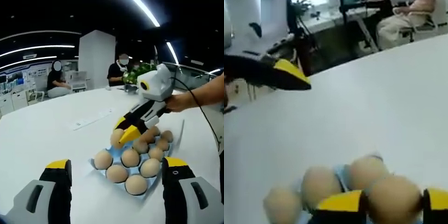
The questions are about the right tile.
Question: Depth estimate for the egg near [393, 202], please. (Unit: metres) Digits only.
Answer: 0.098

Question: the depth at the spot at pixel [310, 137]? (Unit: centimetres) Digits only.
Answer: 31.3

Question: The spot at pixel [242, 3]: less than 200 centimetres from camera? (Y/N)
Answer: N

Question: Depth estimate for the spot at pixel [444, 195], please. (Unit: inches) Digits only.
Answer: 3.4

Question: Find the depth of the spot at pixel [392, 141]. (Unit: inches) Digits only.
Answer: 9.8

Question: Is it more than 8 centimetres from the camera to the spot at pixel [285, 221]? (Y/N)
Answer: Y

